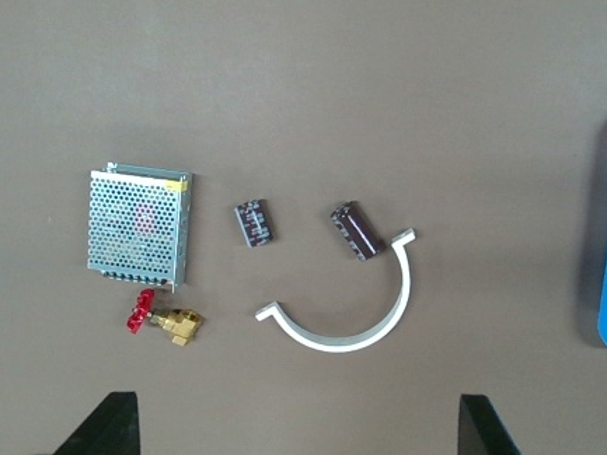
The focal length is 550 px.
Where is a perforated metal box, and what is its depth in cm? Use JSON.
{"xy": [139, 209], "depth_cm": 58.2}
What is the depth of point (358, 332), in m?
0.628
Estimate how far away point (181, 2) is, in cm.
57.4
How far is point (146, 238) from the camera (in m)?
0.588
